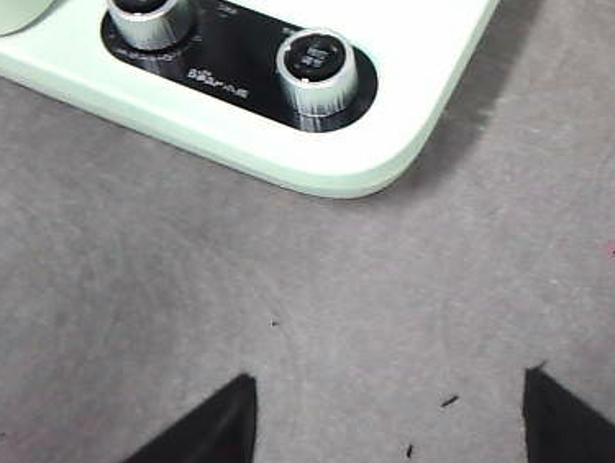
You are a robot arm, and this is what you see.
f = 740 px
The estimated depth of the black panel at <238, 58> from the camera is 13.3 in.
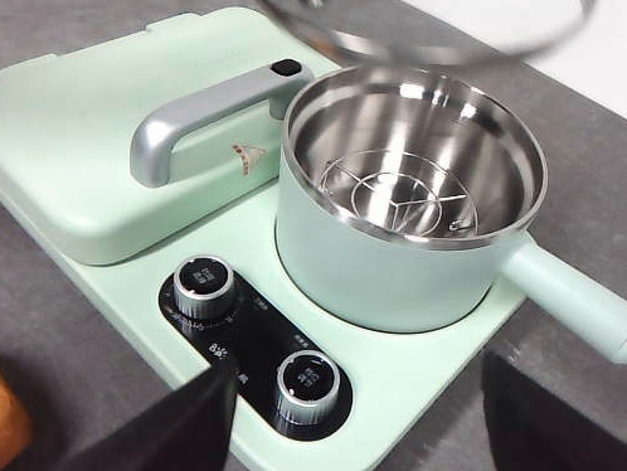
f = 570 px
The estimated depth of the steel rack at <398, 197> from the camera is 15.1 in.
